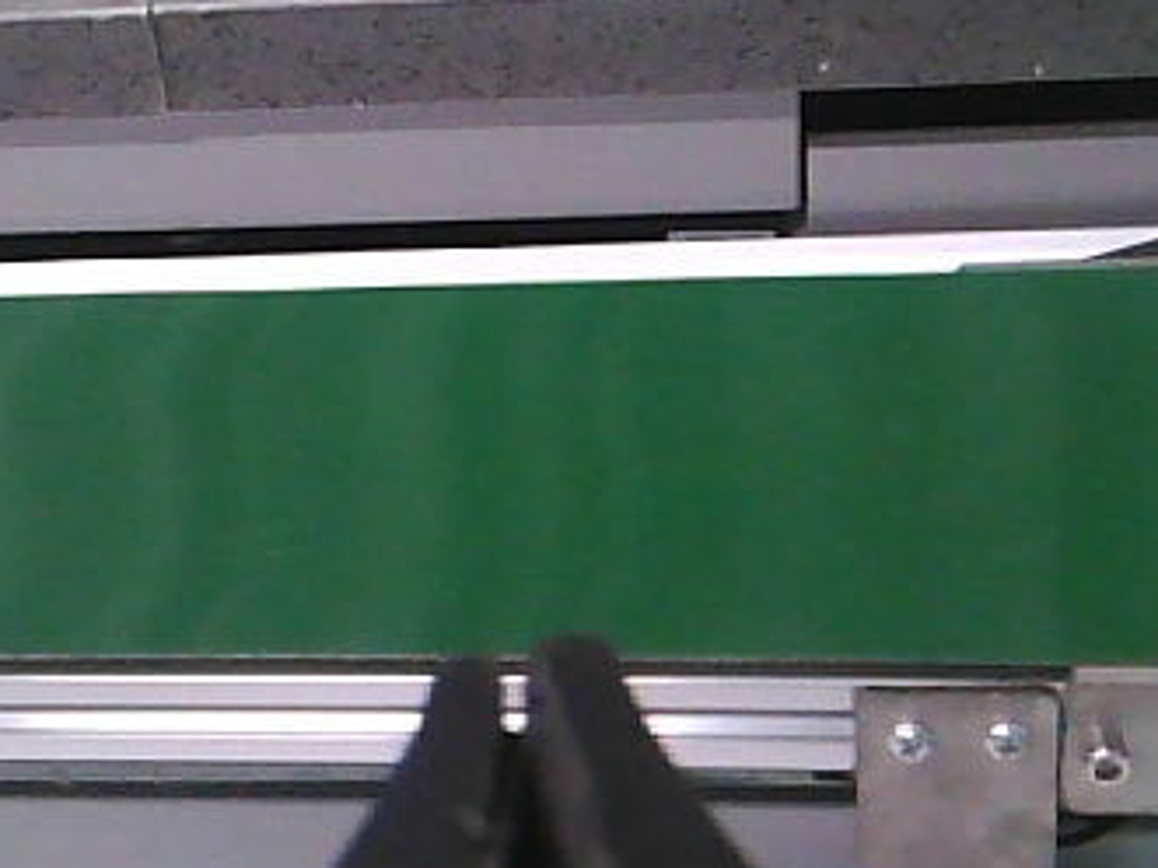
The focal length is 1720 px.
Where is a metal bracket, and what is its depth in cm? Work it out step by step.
Pixel: (956, 778)
Edges: (858, 838), (1054, 838)
Apparent size = 1054 - 858 = 196 px
Real size: about 3.3 cm
Distance from the camera = focal length * real size / apparent size = 1720 * 3.3 / 196 = 29.0 cm
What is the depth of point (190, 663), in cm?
31.0
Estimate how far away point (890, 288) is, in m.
0.413
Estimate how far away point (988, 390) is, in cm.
36.8
